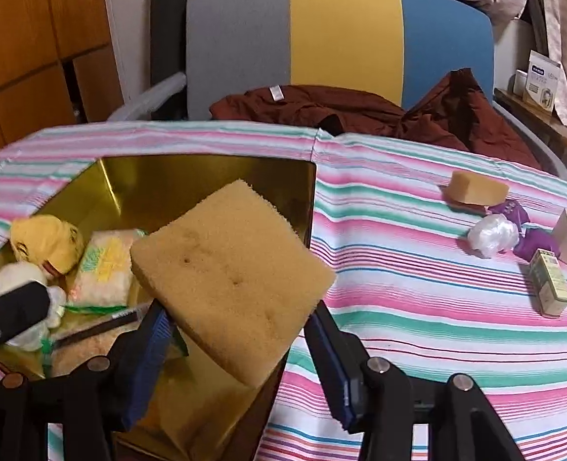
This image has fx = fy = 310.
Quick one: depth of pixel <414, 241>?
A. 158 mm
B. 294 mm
B
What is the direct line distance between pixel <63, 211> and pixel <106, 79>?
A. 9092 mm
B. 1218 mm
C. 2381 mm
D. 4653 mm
B
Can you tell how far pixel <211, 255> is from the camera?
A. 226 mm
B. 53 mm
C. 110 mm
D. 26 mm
C
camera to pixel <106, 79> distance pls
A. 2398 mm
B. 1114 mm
B
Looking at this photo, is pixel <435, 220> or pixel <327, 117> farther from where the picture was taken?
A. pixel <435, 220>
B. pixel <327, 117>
B
